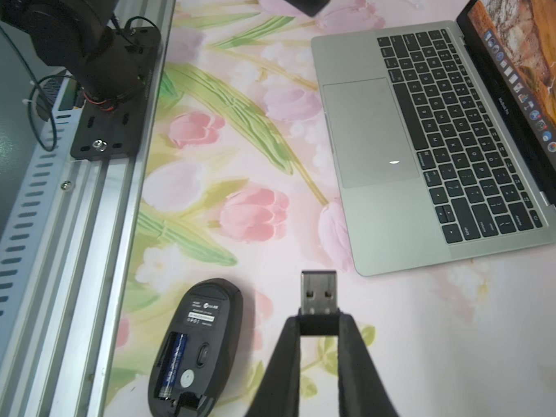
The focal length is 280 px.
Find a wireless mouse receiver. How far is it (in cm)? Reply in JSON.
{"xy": [319, 296], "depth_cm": 9.2}
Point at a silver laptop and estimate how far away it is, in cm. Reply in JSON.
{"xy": [374, 134], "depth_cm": 32.5}
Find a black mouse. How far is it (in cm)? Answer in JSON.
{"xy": [195, 352], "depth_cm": 21.6}
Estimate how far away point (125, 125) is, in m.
0.329
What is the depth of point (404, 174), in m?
0.303
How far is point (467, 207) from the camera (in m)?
0.285
